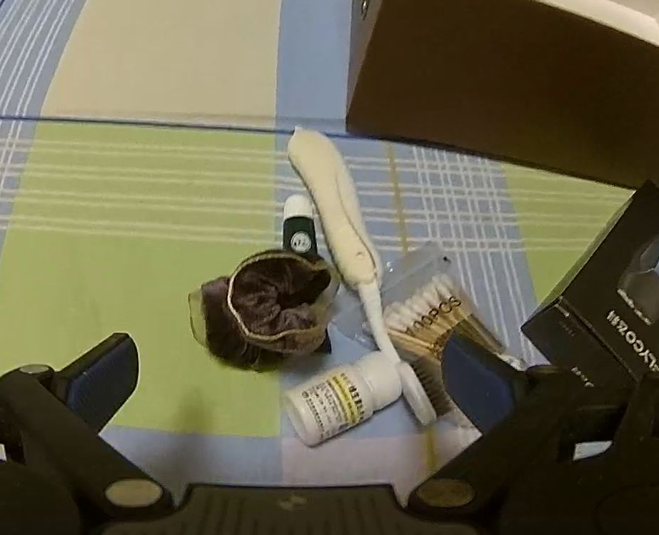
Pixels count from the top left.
Q1. how far past the brown box at x=545, y=70 is point x=417, y=230, depth-wise
No need to be exact. Tell me briefly.
A1. Looks like 0.04 m.

Q2. how far past the brown scrunchie at x=266, y=309 is the small dark tube at x=299, y=234, depth-wise
No need to be exact. Tell me briefly.
A2. Looks like 0.06 m.

Q3. how far past point x=82, y=527 is the white pill bottle at x=341, y=398, depth-wise
No need to be exact. Tell me briefly.
A3. Looks like 0.16 m.

Q4. how far past point x=308, y=456 is point x=471, y=293, depth-wise
No need to be exact. Tell me briefly.
A4. Looks like 0.05 m.

Q5. What's the distance from my viewpoint to the black carton at x=627, y=305? No need to be exact. Answer in a sentence.
A5. The depth is 0.24 m.

Q6. What is the Euclidean distance between the white pill bottle at x=341, y=398 and the brown scrunchie at x=266, y=309? No need to be exact. Answer in a sentence.
A6. It comes to 0.05 m.

Q7. Tell me the distance from the camera to point x=615, y=51. No need to be exact. Tell me briefly.
A7. Looks like 0.23 m.

